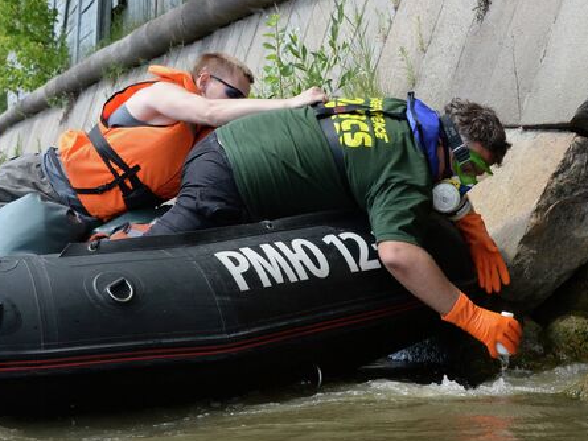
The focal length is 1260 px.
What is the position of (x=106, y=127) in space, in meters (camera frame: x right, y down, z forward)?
(-0.79, -0.39, 5.33)

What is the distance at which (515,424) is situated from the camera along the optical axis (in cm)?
392

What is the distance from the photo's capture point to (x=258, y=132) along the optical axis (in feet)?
16.3

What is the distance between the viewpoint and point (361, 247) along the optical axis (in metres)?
4.82

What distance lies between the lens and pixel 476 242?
5.03 meters

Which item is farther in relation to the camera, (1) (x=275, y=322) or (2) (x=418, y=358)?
(2) (x=418, y=358)

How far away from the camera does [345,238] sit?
4825mm

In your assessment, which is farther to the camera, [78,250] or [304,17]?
[304,17]

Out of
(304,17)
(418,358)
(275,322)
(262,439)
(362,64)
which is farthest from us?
(304,17)

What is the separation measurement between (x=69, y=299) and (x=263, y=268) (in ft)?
2.40

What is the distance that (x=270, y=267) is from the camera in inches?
183

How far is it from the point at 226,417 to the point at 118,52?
33.5ft

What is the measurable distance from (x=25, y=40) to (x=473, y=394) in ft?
51.1

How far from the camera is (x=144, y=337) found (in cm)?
437

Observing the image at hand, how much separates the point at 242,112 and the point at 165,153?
366 mm

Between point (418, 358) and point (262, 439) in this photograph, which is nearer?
point (262, 439)

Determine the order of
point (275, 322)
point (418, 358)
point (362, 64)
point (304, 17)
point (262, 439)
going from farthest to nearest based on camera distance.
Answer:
point (304, 17), point (362, 64), point (418, 358), point (275, 322), point (262, 439)

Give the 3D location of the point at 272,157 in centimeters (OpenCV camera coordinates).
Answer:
(-8, -24, 492)

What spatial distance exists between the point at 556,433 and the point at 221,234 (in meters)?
1.60

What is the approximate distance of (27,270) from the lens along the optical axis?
4428 mm

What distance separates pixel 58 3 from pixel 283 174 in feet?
50.7

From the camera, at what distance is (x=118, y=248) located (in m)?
4.63

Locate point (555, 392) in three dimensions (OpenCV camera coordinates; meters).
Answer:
(0.93, 0.62, 4.47)
